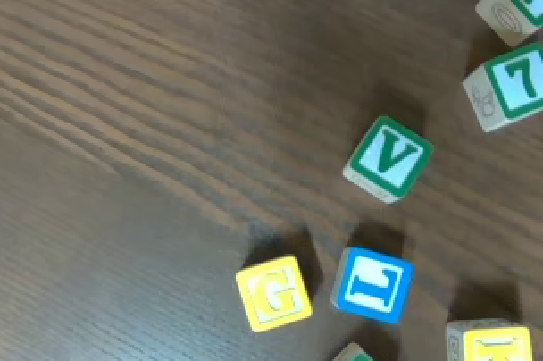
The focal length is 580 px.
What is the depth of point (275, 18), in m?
0.313
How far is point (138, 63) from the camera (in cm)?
31.8
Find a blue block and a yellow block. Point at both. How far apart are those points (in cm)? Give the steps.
Blue block: at (372, 281), depth ≈ 27.1 cm
Yellow block: at (270, 281), depth ≈ 27.6 cm
Difference across the image ≈ 4.7 cm
Depth difference = 27.6 - 27.1 = 0.5 cm
Straight-line distance = sqrt(difference across the image^2 + depth difference^2) = sqrt(4.7^2 + 0.5^2) = 4.7 cm
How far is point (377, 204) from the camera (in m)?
0.303
